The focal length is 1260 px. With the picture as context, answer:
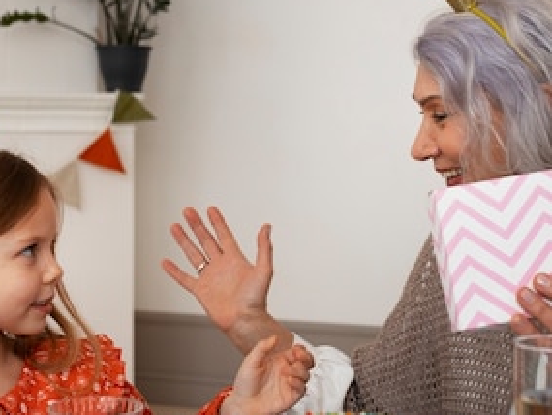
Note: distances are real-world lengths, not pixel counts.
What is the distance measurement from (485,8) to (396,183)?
2224 millimetres

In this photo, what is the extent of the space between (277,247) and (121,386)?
2.51 metres

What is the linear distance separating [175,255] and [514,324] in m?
3.10

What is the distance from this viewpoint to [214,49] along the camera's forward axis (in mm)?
4348

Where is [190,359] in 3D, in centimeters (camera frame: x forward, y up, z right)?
(450, -54, -30)

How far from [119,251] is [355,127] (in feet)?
2.91

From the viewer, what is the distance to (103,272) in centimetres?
398

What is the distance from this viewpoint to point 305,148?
4.27m

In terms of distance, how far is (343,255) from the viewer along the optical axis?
425 cm

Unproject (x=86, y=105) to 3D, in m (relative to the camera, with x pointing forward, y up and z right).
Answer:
(3.89, 0.31, -0.59)

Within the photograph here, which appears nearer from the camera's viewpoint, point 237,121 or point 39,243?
point 39,243

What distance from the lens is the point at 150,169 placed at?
445cm

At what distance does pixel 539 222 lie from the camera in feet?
4.62

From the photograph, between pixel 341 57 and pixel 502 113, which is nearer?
pixel 502 113

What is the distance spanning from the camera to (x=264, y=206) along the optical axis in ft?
14.2

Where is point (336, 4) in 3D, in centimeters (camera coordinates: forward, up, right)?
(419, 67, 20)

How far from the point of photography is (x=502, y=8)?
1.92 meters

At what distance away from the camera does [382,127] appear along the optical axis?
4168 mm

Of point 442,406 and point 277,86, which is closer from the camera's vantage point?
point 442,406

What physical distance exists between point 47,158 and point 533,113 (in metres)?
2.26
